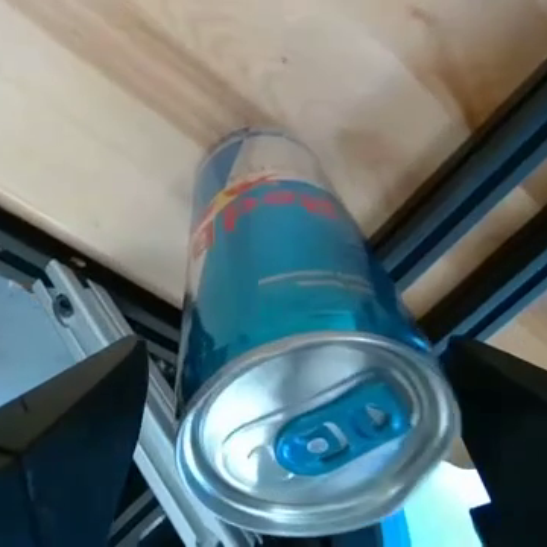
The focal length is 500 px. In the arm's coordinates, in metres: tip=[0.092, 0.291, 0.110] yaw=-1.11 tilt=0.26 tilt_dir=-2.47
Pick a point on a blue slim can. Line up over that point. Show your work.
Blue slim can: pixel (316, 433)
Going straight down, the gripper lands at: (305, 357)
Offset right in the image ≈ -0.002 m
Offset up in the image ≈ 0.008 m, ignoring height (the point only appears below the landing spot because of the viewpoint)
Image right, in the arm's axes = (cos(yaw), sin(yaw)) = (cos(-1.11), sin(-1.11)) = (0.445, -0.896)
Image up, in the arm's axes = (-sin(yaw), cos(yaw)) = (0.896, 0.445)
Move = offset right * image right + offset up * image up = -0.002 * (0.445, -0.896) + 0.008 * (0.896, 0.445) = (0.006, 0.005) m
Target = tip + move = (0.092, 0.291) + (0.006, 0.005) = (0.098, 0.296) m
Length of the move = sqrt(0.006^2 + 0.005^2) = 0.008 m
Lined up before moving (within 0.02 m)? 0.008 < 0.02, so yes
